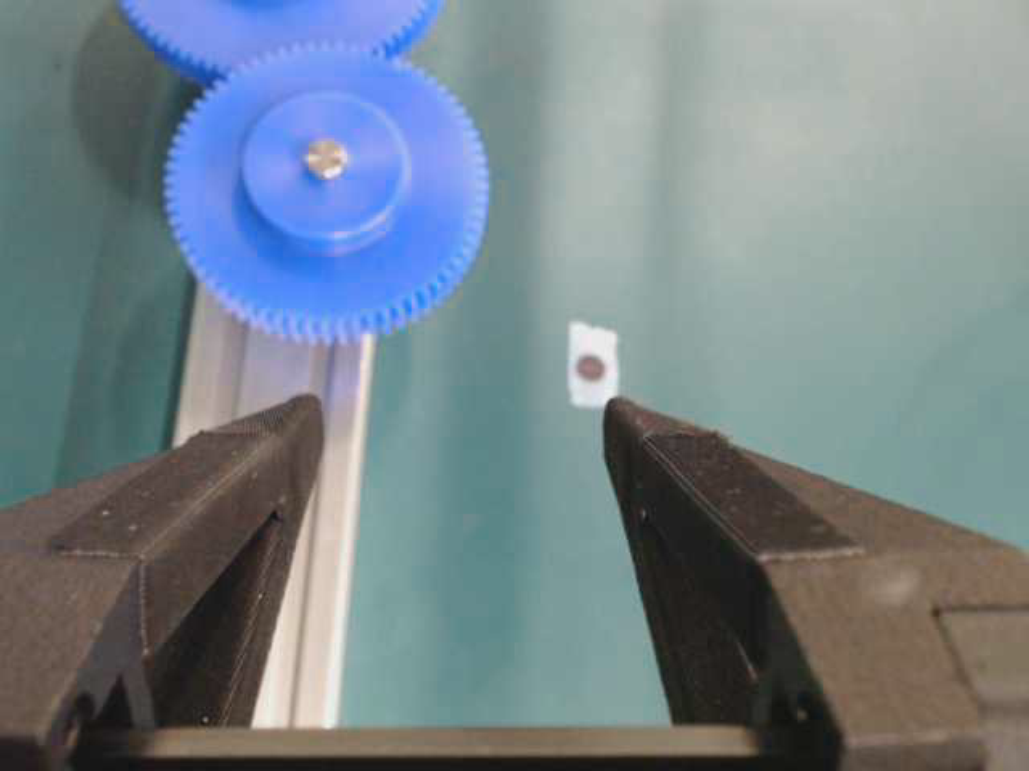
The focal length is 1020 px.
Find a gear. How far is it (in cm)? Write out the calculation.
Pixel: (330, 193)
Opposite edges: (166, 194), (487, 194)
Size in the image = 487 - 166 = 321 px
True size: about 9.9 cm
Depth = focal length * true size / size in the image = 1020 * 9.9 / 321 = 31.5 cm
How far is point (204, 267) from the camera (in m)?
0.31
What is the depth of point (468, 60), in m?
0.42
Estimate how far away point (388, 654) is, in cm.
33.6
